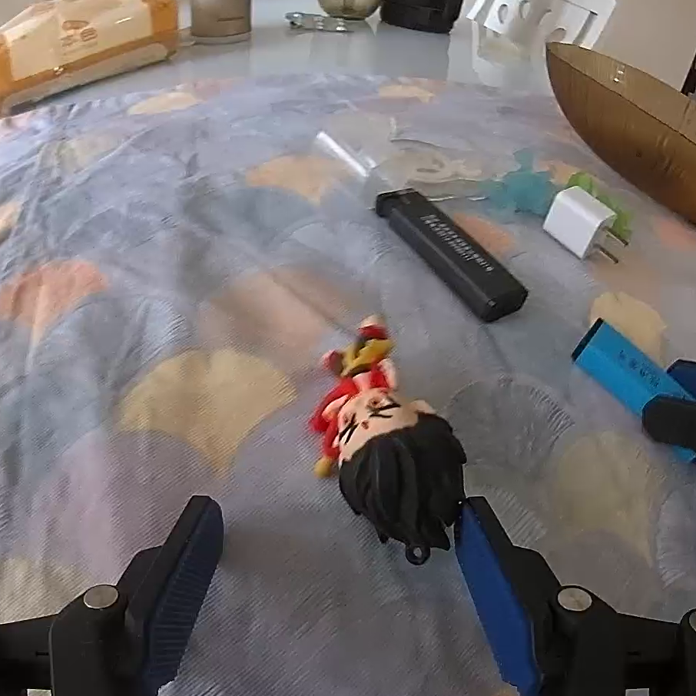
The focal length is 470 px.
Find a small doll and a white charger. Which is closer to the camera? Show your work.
Small doll: pixel (400, 458), depth ≈ 11.3 cm
White charger: pixel (579, 222), depth ≈ 20.5 cm
Depths: 11.3 < 20.5
Closer: small doll
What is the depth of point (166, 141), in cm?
24.7
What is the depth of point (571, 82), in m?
0.25
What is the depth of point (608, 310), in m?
0.20
